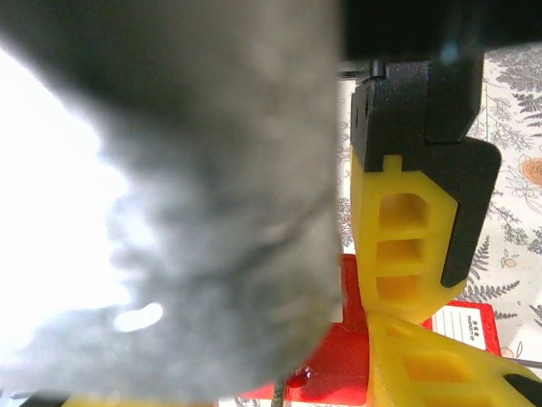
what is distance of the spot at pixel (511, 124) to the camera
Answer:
38.6 centimeters
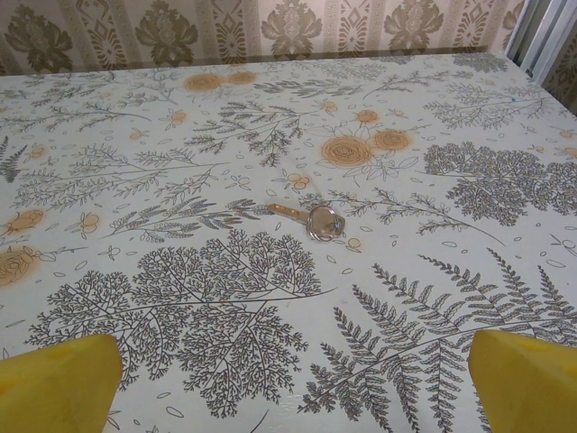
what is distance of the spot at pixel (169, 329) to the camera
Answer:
18.3 centimeters
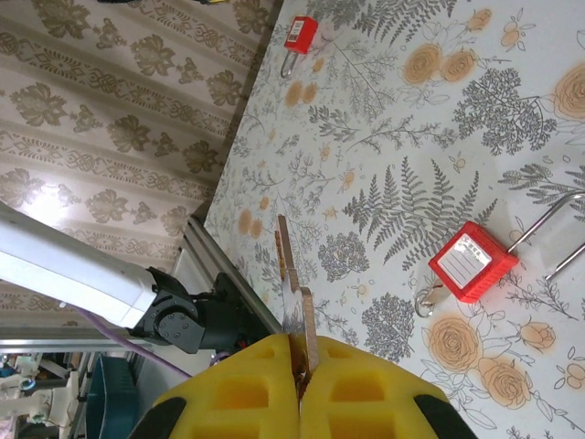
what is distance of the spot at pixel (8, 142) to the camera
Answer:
55.2 centimeters
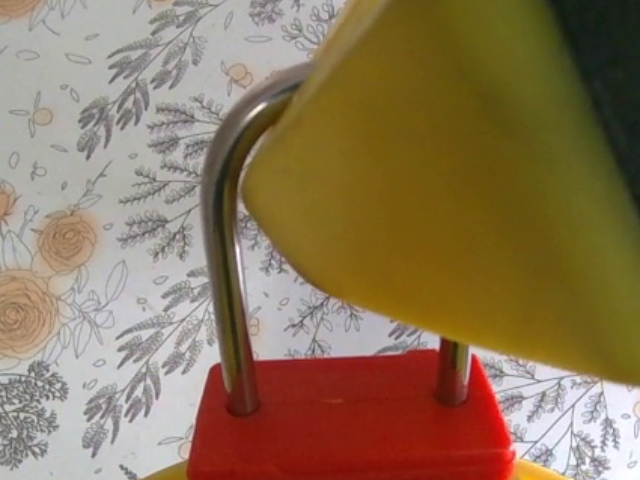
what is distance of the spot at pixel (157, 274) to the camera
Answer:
28.8 centimeters
